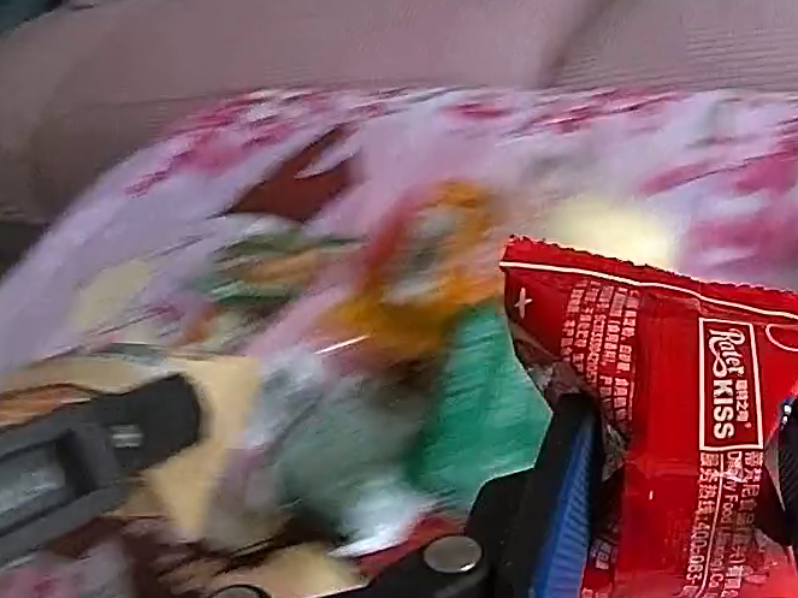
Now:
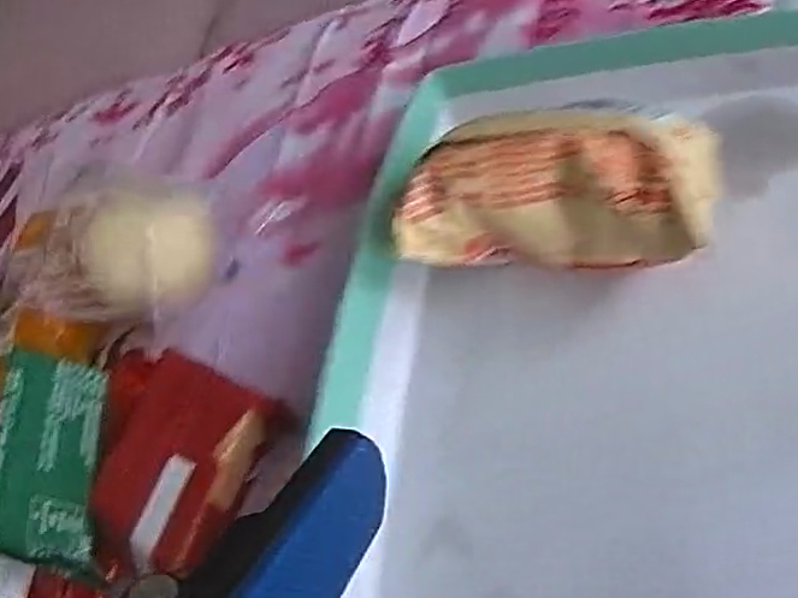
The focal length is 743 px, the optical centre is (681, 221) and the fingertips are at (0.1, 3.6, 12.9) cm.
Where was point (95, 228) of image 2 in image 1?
[583, 222]
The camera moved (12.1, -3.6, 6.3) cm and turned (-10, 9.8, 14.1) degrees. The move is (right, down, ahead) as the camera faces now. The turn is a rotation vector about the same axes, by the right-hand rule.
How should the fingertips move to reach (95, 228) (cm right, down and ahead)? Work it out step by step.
Match in image 1: (583, 222)
Lens distortion: too large to triangulate
Estimated depth ≈ 21.1 cm
Right of the camera ≈ -21.6 cm
Down from the camera ≈ 0.2 cm
From the fingertips = (right, down, depth) − fingertips = (-21.6, 0.2, 21.1) − (0.1, 3.6, 12.9) = (-21.7, -3.4, 8.2) cm
Between the fingers? no
